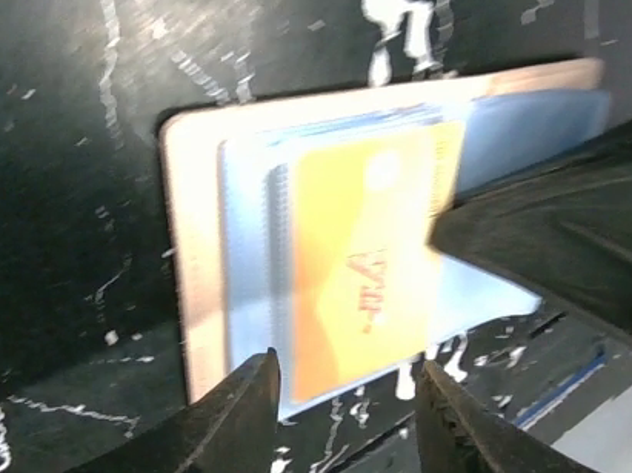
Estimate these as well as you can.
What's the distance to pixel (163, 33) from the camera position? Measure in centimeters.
13.1 cm.

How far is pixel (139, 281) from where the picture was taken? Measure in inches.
6.0 in.

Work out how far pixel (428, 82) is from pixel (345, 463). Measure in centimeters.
16.4 cm.

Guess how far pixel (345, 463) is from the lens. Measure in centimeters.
25.4 cm.

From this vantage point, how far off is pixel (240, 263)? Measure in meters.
0.160 m.

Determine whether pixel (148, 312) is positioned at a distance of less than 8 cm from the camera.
No.

